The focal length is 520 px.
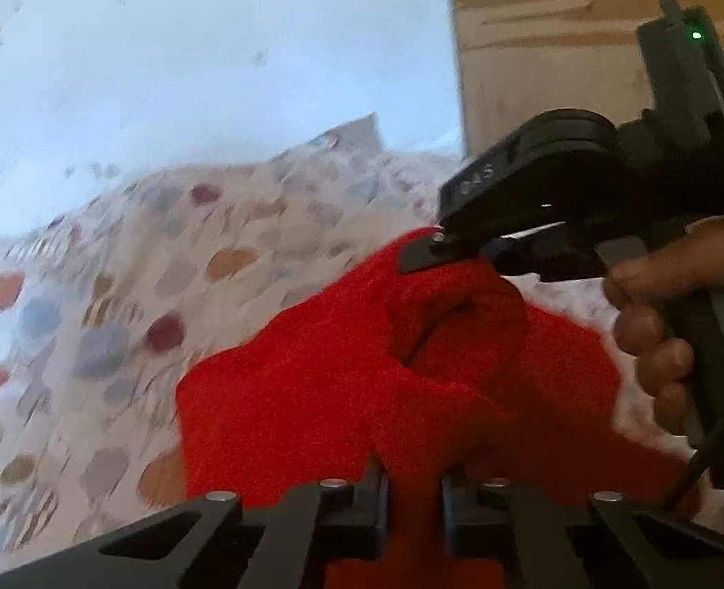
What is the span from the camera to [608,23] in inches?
36.46

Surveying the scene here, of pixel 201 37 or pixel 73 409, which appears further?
pixel 201 37

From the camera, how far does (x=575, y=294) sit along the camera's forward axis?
46.7 centimetres

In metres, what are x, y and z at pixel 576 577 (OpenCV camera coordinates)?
(0.030, 0.040, 0.061)

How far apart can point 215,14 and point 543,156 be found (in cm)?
145.0

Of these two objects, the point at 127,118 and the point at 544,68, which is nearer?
the point at 544,68

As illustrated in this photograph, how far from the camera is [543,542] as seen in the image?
7.4 centimetres

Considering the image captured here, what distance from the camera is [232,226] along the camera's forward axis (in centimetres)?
65.4

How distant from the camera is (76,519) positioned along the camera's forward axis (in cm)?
30.5

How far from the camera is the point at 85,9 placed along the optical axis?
1.179 meters

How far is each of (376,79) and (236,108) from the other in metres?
0.440

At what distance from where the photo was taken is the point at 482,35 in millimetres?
1390

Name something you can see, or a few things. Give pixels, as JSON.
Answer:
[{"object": "small red knit garment", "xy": [299, 399]}]

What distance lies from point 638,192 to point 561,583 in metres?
0.180

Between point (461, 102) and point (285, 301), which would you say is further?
point (461, 102)

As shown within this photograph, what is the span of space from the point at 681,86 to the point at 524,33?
124.5 cm

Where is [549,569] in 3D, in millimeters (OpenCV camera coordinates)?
(27, 40, 65)

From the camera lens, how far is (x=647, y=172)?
18.3cm
